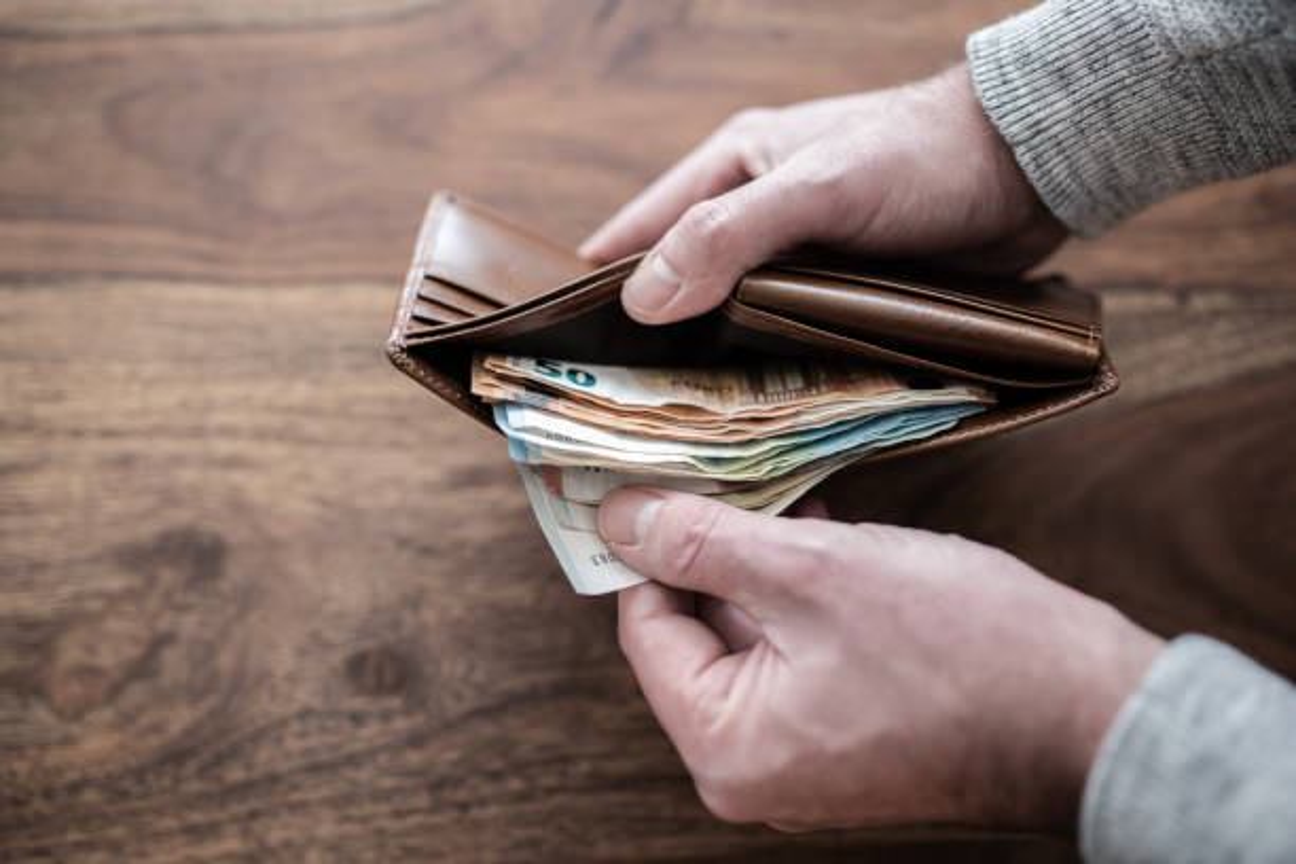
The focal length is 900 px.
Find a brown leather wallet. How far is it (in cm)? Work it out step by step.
Location: (757, 320)
Opposite edges: (401, 295), (1106, 358)
Apparent size = √((1106 - 401)² + (358 - 295)²) = 708 px
Actual size ≈ 18.2 cm
Distance = focal length · actual size / apparent size = 900 · 18.2 / 708 = 23.1 cm
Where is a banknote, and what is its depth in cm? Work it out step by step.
Location: (710, 397)
Opposite edges: (473, 388), (990, 401)
Apparent size = √((990 - 473)² + (401 - 388)²) = 517 px
Actual size ≈ 13.5 cm
Distance = focal length · actual size / apparent size = 900 · 13.5 / 517 = 23.5 cm
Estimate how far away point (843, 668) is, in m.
0.223
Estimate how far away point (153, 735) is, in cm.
29.1
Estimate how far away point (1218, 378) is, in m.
0.325
